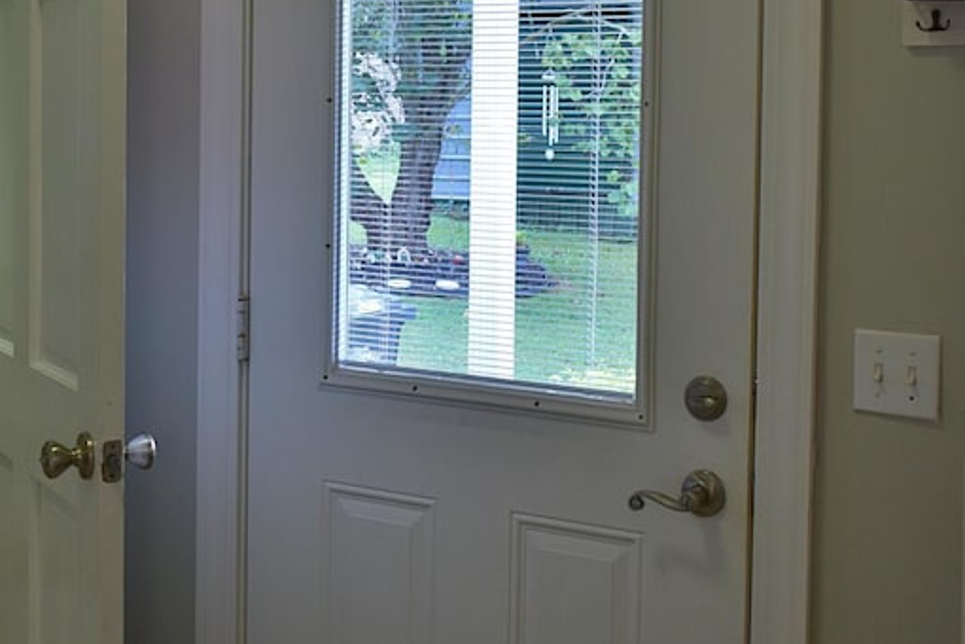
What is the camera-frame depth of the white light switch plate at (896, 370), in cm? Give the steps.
Edges: (896, 331), (896, 419)
Real size across the line of sight: about 11.5 cm
Size in pixels = 419 - 331 = 88 px
Focal length: about 1580 px
Distance from the camera = focal length * real size / size in pixels = 1580 * 11.5 / 88 = 206.5 cm
